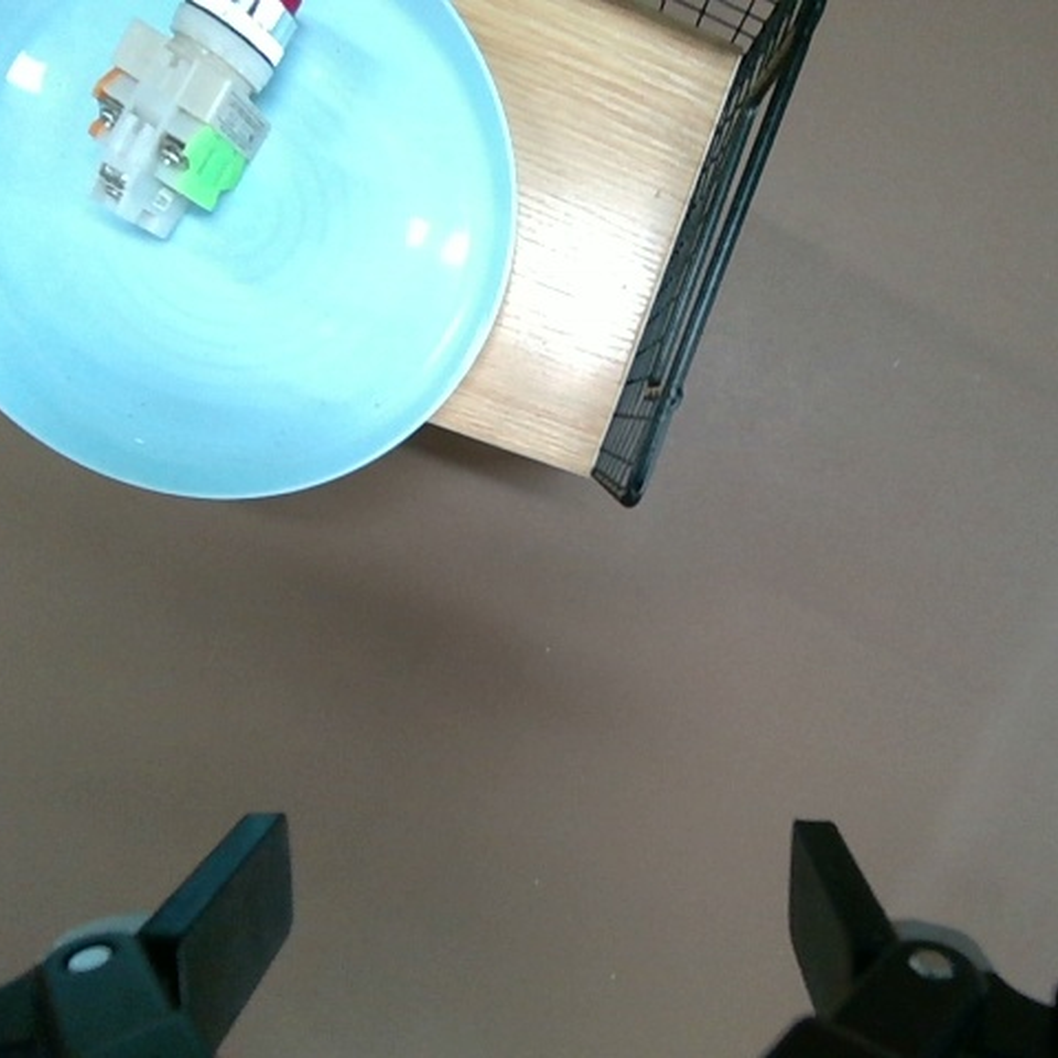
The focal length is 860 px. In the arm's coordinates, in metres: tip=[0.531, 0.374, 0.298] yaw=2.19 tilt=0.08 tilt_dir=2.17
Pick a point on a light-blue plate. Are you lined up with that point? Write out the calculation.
Light-blue plate: pixel (254, 353)
Going straight down, the gripper lands at: (537, 578)
Offset right in the picture ≈ -0.092 m
Offset up in the picture ≈ 0.106 m
Picture right, in the arm's axes = (cos(yaw), sin(yaw)) = (cos(2.19), sin(2.19)) = (-0.580, 0.814)
Picture up, in the arm's axes = (-sin(yaw), cos(yaw)) = (-0.814, -0.580)
Move = offset right × picture right + offset up × picture up = -0.092 × (-0.580, 0.814) + 0.106 × (-0.814, -0.580) = (-0.033, -0.136) m
Target = tip + move = (0.531, 0.374) + (-0.033, -0.136) = (0.498, 0.238) m
Distance to move = √((-0.033)² + (-0.136)²) = 0.140 m
Lined up (within 0.02 m)? 0.140 ≥ 0.02, so no
